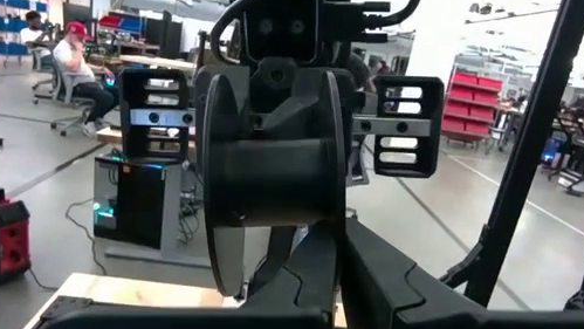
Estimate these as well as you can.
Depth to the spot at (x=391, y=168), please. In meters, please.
0.22 m.
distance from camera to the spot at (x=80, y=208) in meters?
2.77 m.
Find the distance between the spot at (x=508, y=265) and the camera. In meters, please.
2.95 m.
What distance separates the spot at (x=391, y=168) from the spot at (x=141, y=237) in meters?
2.44 m.
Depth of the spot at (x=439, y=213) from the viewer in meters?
3.85 m.
